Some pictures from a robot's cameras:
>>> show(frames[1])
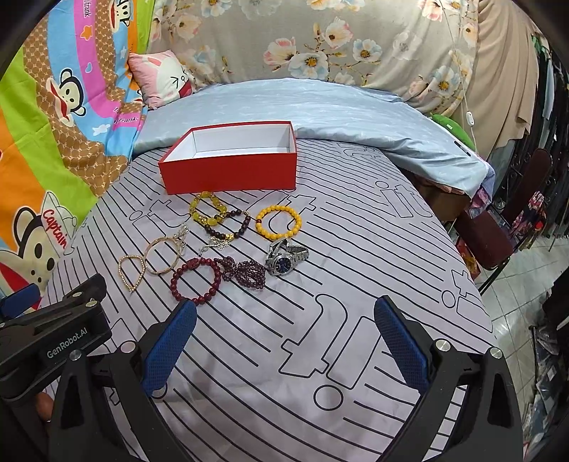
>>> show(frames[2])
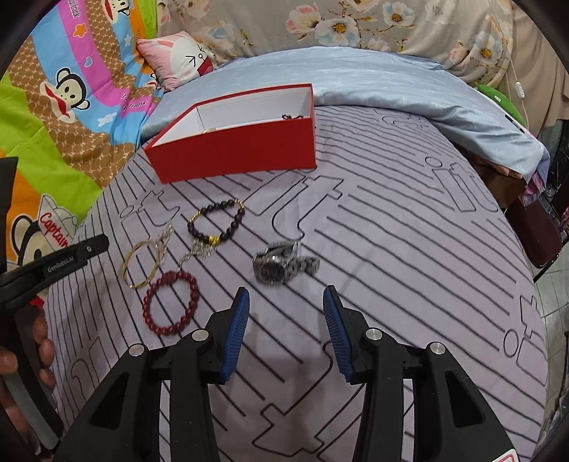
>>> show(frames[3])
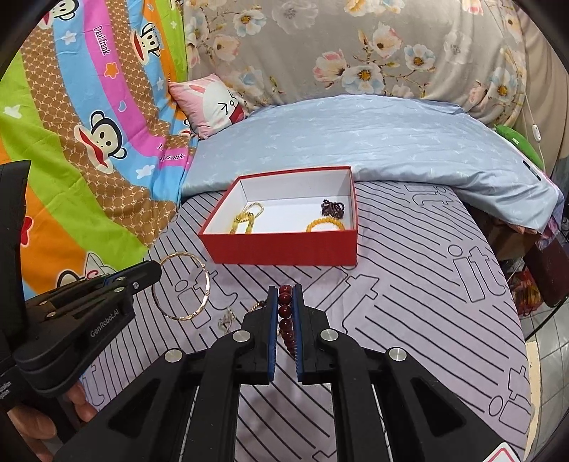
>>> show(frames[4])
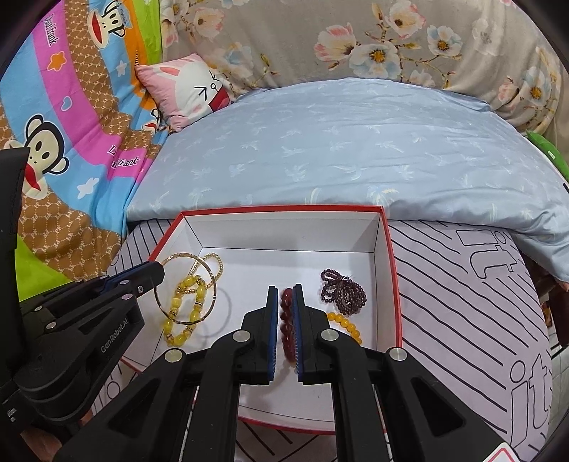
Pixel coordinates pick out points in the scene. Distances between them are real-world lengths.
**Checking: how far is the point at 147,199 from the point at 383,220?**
0.392 m

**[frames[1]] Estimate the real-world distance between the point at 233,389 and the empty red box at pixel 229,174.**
0.291 m

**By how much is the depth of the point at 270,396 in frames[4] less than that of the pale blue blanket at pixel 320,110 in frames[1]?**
0.487 m

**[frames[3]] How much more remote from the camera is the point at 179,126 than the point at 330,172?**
0.380 m

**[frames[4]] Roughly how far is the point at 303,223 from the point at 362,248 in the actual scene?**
0.071 m

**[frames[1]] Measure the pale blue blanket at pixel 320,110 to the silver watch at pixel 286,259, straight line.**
0.608 m

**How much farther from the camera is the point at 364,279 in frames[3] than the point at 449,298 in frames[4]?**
0.104 m

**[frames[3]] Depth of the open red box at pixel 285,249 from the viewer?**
0.295 m

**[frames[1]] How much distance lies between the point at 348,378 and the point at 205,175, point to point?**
0.332 m

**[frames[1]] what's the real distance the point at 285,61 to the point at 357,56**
0.401 m

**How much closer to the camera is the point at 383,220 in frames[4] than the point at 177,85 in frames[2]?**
0.530 m

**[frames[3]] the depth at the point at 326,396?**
0.181 m

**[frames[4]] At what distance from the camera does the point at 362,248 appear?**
0.231 m

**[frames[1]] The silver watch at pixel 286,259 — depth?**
0.242 m

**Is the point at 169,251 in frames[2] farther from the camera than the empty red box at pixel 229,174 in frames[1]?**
Nope

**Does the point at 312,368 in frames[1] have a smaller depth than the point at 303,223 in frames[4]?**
Yep

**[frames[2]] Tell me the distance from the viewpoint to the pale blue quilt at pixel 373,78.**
0.437 m

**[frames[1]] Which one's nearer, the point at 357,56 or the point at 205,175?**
The point at 205,175

